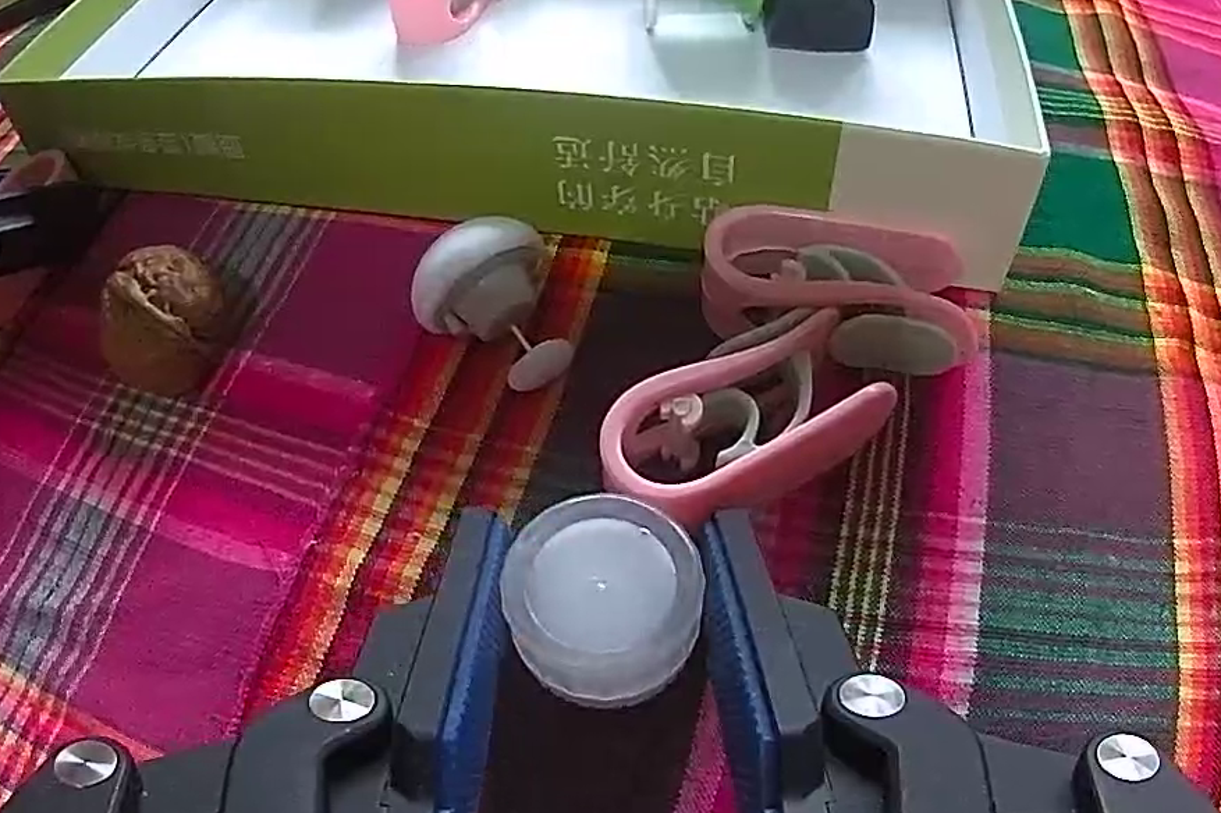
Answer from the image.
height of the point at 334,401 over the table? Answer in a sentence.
Its height is 0.0 centimeters.
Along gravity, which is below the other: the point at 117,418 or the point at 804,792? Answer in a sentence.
It's the point at 117,418.
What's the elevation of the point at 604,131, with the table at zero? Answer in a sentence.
Its height is 3.0 centimeters.
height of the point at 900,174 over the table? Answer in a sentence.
Its height is 2.8 centimeters.
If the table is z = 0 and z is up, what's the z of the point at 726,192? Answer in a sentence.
Its height is 1.9 centimeters.
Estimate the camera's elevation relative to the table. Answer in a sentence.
The camera is at 12.4 centimeters.
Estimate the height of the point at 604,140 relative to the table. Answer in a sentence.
Its height is 2.8 centimeters.
